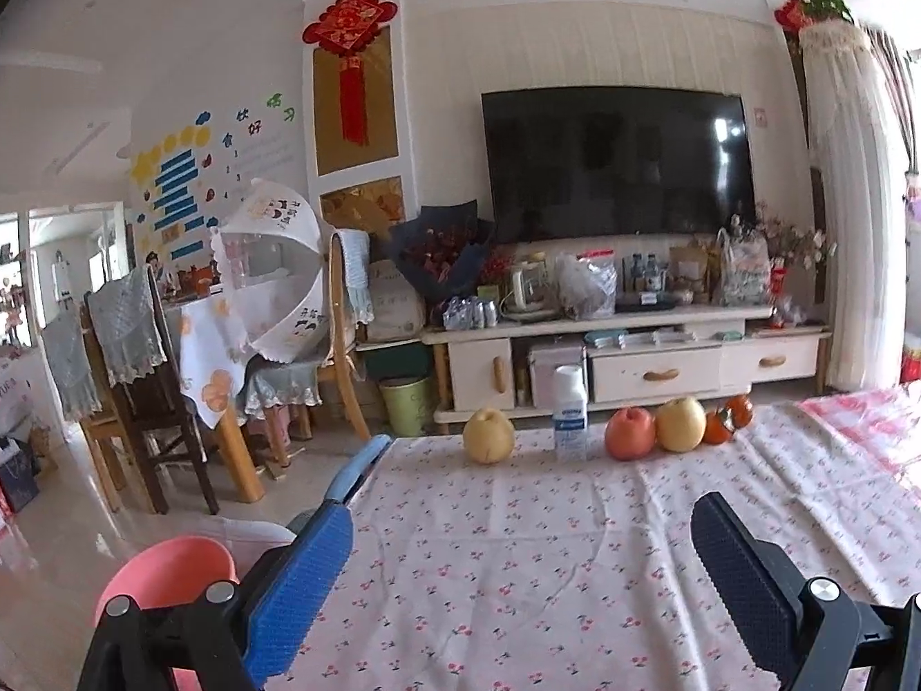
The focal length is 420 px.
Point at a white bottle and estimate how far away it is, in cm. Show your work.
Location: (571, 400)
Opposite edges: (570, 365), (570, 461)
Size in the image = 461 - 365 = 96 px
Actual size ~ 14.3 cm
Distance = focal length * actual size / size in the image = 420 * 14.3 / 96 = 62.6 cm
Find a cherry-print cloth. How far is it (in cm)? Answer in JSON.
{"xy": [525, 631], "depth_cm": 33.1}
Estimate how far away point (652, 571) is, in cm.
38.1
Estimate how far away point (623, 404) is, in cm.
166.5
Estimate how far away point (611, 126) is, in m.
1.570
